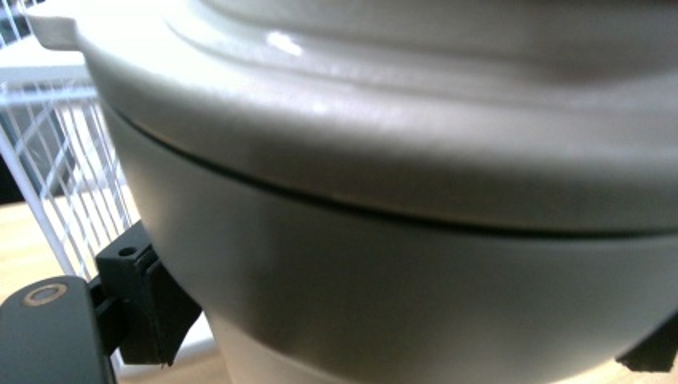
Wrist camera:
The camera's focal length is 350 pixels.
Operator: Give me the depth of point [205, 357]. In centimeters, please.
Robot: 25.2
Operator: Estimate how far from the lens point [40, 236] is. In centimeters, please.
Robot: 36.2
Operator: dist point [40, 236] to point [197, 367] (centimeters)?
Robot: 25.6
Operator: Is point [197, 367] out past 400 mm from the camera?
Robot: No.
